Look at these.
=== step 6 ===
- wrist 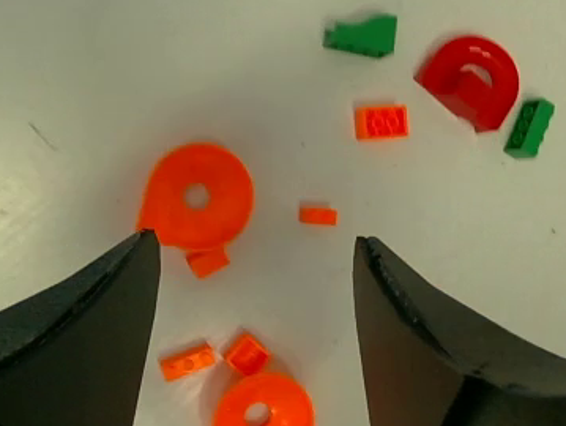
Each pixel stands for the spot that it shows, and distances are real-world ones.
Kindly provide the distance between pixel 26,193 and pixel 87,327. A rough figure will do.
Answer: about 187 millimetres
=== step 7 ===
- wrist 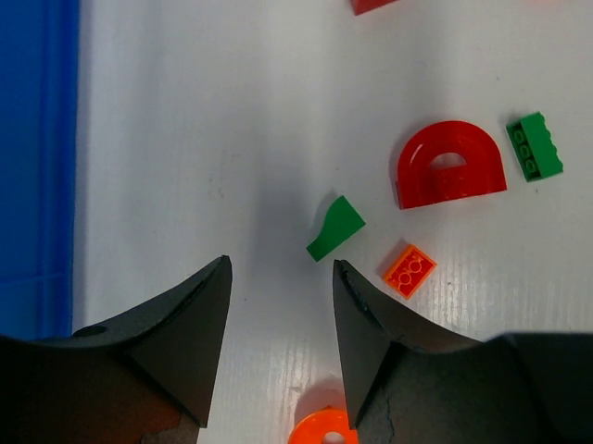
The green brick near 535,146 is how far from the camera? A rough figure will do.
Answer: about 173 millimetres
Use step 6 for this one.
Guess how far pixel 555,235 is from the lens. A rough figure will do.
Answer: about 349 millimetres
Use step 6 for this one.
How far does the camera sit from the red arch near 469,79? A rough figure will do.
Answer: about 309 millimetres
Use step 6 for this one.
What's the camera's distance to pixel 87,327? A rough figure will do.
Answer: about 99 millimetres
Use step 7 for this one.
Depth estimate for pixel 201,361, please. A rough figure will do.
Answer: about 105 millimetres
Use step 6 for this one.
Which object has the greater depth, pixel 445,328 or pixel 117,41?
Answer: pixel 117,41
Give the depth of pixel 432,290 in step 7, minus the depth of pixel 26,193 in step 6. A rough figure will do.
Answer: -74 millimetres
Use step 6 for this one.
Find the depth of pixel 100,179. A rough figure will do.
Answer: about 275 millimetres
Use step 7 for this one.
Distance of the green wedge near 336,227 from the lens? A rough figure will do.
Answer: about 184 millimetres
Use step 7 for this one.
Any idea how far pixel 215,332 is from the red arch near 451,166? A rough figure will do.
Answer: about 138 millimetres
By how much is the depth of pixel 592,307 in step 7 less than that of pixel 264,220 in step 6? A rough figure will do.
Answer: 115 millimetres
